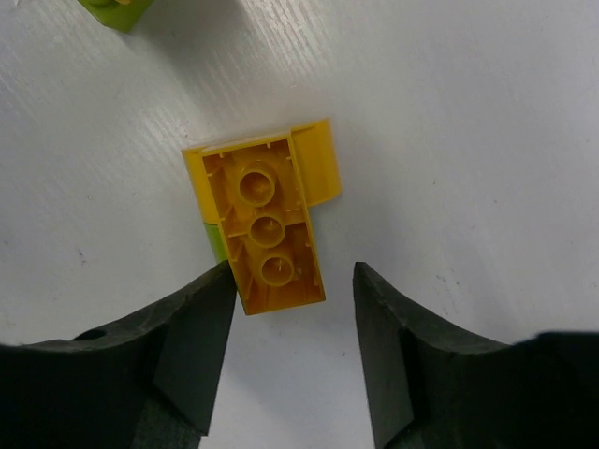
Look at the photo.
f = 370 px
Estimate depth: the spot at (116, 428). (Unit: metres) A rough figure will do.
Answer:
About 0.06 m from the camera.
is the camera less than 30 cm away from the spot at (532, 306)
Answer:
yes
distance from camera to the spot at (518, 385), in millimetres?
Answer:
39 mm, roughly.
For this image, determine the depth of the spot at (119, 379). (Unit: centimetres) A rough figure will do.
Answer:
6 cm from the camera.
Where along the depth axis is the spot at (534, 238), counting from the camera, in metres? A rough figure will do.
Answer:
About 0.17 m from the camera.
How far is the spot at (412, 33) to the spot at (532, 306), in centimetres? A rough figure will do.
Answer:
~15 cm
